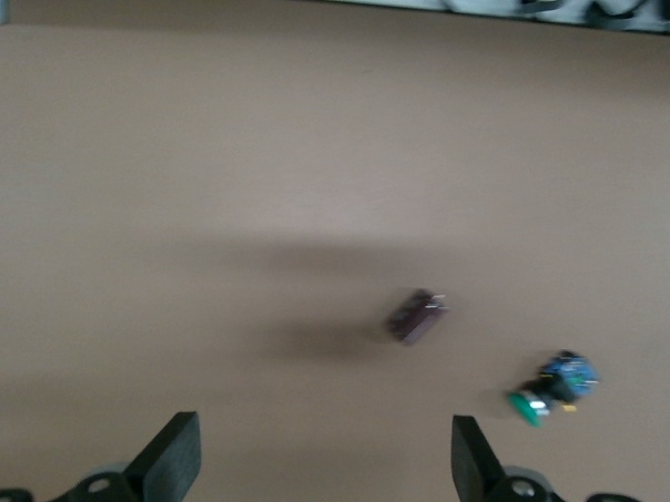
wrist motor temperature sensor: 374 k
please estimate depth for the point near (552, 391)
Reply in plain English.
The point near (552, 391) is at a depth of 41.3 centimetres.
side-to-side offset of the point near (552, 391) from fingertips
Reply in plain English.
Measured left/right from the fingertips, the point near (552, 391) sits 20.2 centimetres to the right.
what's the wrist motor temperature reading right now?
the wrist motor temperature reads 374 k.
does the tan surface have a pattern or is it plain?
plain, no pattern
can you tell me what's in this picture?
a plain tan surface seen from above, with a small dark purplish-brown block and a small blue, black and green object on it, plus two dark gripper fingers at the bottom edge.
